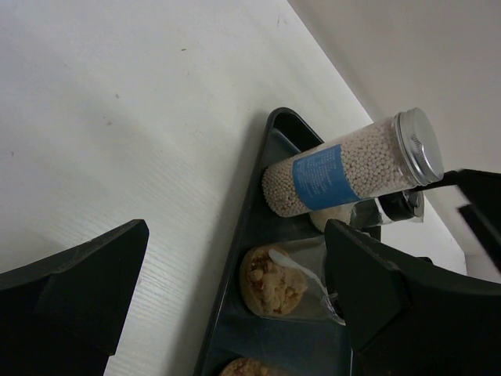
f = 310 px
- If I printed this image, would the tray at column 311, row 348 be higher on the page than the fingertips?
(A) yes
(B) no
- (B) no
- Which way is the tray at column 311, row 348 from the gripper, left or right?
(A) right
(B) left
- (A) right
